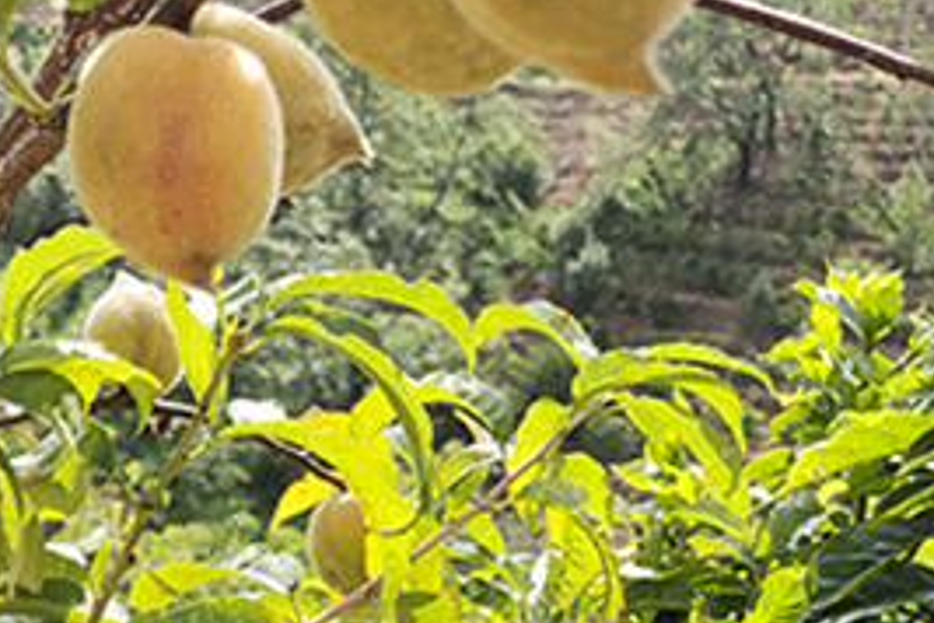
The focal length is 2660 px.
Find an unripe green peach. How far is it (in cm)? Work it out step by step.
Location: (176, 148)
Edges: (148, 26), (208, 285)
Span in the image = sqrt((208 - 148)^2 + (285 - 26)^2) = 266 px
True span ≈ 5.5 cm
Distance = focal length * true span / span in the image = 2660 * 5.5 / 266 = 55.0 cm
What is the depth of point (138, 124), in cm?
54.1
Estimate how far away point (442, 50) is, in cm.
53.3
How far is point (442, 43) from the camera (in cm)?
53.3
